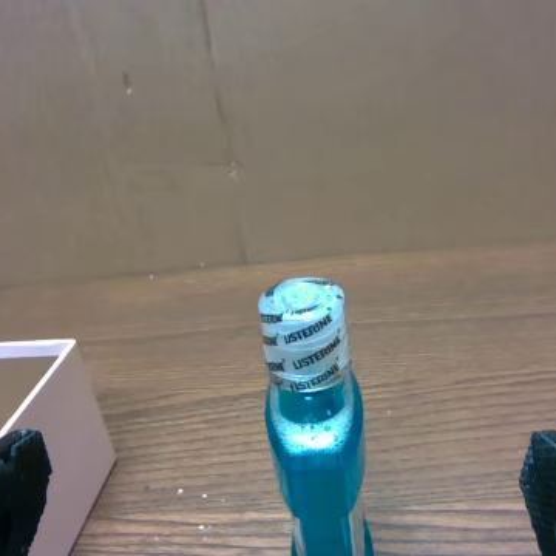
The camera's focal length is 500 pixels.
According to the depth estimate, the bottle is 6.9 in from the camera.
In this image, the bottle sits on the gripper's right.
